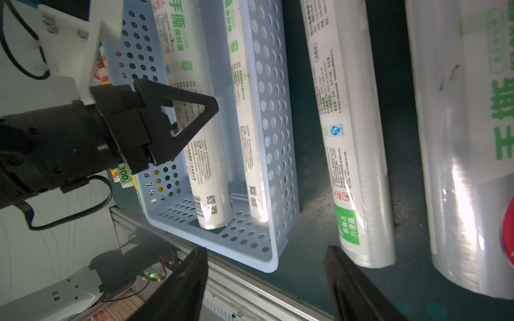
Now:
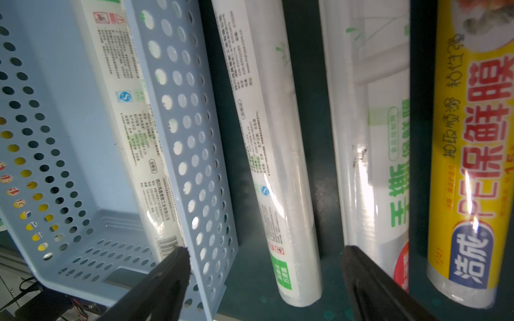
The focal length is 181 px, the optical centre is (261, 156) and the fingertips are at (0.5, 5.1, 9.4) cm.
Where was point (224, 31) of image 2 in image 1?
out of view
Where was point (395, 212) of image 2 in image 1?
[502, 140]
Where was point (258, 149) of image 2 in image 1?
[330, 87]
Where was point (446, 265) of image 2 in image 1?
out of view
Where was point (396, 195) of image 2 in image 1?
[502, 118]
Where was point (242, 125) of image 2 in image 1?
[315, 69]
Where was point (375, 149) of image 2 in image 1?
[470, 63]
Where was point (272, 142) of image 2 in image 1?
[345, 77]
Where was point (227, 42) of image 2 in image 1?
out of view
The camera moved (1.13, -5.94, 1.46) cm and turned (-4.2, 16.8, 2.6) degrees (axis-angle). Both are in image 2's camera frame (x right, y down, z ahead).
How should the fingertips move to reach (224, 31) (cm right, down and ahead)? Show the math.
Match in image 1: out of view, so can't triangulate
Estimated depth ≈ 12.2 cm
Right of the camera ≈ -2.5 cm
Down from the camera ≈ -7.9 cm
From the fingertips = (right, down, depth) − fingertips = (-2.5, -7.9, 12.2) − (0.5, 5.1, 9.4) = (-3.0, -13.0, 2.8) cm
Between the fingers? no
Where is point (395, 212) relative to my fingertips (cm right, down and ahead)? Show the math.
Match in image 1: (502, 140)
Lens distortion: small
Corrected for the turn = (502, 140) rotated by (4.2, -16.8, -2.6) degrees = (394, 125)
Parallax in y = 125 − 212 = -87 px
Pixels from centre = 125 − 156 = -31 px
Depth = (focal length × move down − pixels from centre × move ahead) / parallax = (181 × (-5.94) − (-31) × 1.46) / (-87) = (-1075.14 − (-45.26)) / (-87) = -1029.88 / (-87) = 11.8 cm
Right of the camera ≈ 8.7 cm
Down from the camera ≈ 3.4 cm
From the fingertips = (right, down, depth) − fingertips = (8.7, 3.4, 11.8) − (0.5, 5.1, 9.4) = (8.2, -1.7, 2.4) cm
Between the fingers? no
